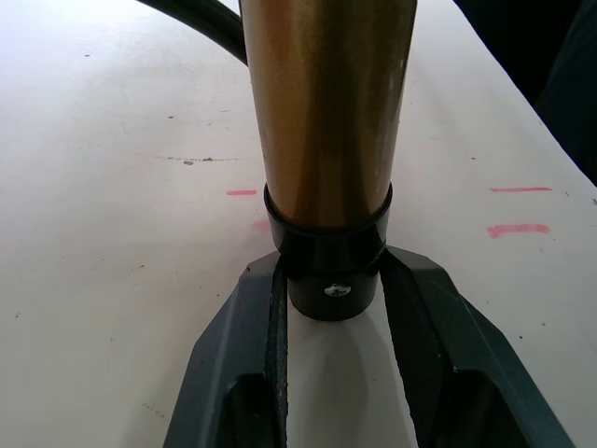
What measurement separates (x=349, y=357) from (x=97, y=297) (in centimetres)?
7.3

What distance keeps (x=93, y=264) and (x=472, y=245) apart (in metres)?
0.120

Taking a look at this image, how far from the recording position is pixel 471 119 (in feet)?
0.556

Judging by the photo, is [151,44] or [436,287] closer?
[436,287]

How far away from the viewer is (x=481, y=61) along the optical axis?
20.4 centimetres

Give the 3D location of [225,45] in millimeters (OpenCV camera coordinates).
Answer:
(-16, -36, 76)

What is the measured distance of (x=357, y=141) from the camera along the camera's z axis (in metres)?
0.065

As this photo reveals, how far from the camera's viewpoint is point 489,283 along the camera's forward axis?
11.1cm

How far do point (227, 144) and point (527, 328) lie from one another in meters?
0.123

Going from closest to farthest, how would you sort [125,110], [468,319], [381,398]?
[468,319]
[381,398]
[125,110]

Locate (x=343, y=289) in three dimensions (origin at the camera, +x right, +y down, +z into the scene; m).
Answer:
(0.010, 0.017, 0.091)

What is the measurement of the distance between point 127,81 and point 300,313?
6.14 inches

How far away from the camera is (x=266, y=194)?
0.084 meters

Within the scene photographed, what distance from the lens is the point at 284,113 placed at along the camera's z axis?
63 millimetres

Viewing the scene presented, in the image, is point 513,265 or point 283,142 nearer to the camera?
point 283,142

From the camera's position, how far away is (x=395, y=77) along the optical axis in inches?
2.42

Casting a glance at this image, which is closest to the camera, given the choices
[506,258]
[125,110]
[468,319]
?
[468,319]

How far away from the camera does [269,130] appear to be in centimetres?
6.8

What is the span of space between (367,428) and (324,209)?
5.2 cm

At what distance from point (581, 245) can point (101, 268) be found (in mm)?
152

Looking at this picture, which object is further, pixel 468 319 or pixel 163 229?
pixel 163 229

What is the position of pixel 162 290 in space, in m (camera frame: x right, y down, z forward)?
(-0.041, 0.020, 0.107)

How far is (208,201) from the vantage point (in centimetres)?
13.2
